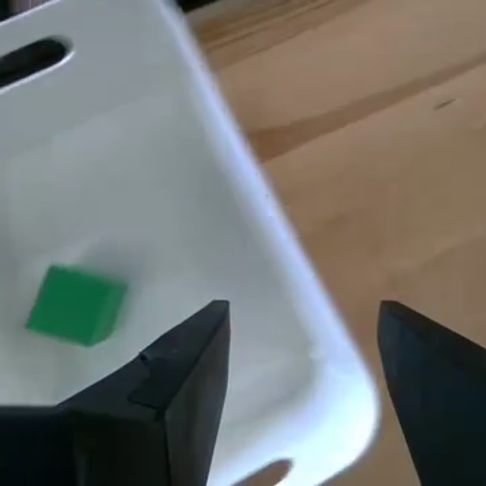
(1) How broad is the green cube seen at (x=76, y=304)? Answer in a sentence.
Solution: To fit around the green cube seen at (x=76, y=304), the fingers should spread 0.038 m.
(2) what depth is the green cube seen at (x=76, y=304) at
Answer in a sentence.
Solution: Along the camera's viewing axis, the green cube seen at (x=76, y=304) is 0.199 m out.
